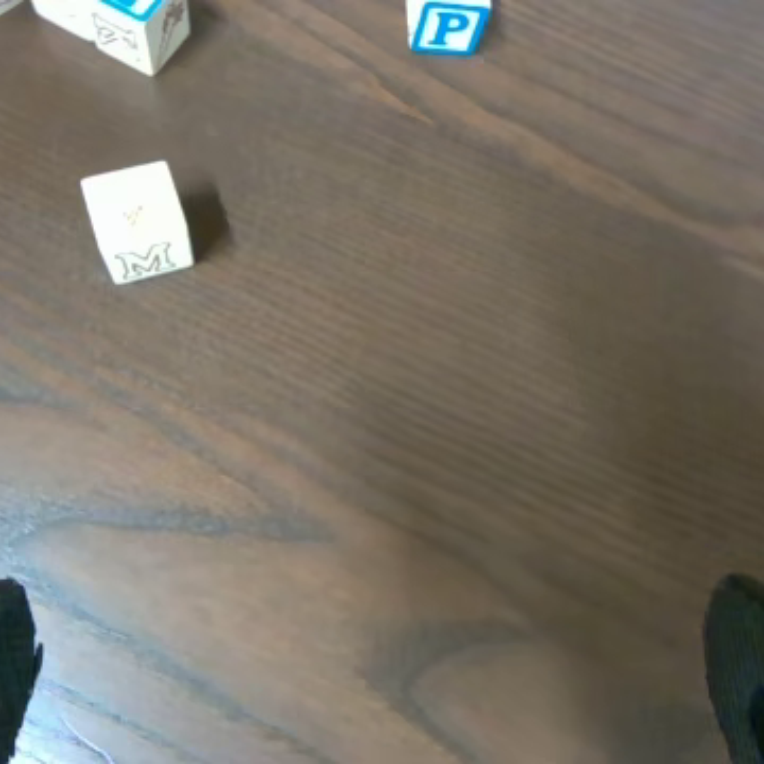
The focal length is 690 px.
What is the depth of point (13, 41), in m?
0.28
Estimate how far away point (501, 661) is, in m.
0.24
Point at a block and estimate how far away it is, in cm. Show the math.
Position in the image: (132, 198)
Edge pixels: (125, 171), (151, 274)
Span in the image = sqrt((151 - 125)**2 + (274 - 171)**2) = 106 px
Real span ~ 3.7 cm
Depth = focal length * real span / span in the image = 690 * 3.7 / 106 = 24.1 cm
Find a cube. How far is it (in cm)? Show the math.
Position in the image: (149, 39)
Edge pixels: (96, 38), (183, 38)
Span in the image = 183 - 96 = 87 px
Real span ~ 3.5 cm
Depth = focal length * real span / span in the image = 690 * 3.5 / 87 = 27.8 cm
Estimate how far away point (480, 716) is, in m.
0.23
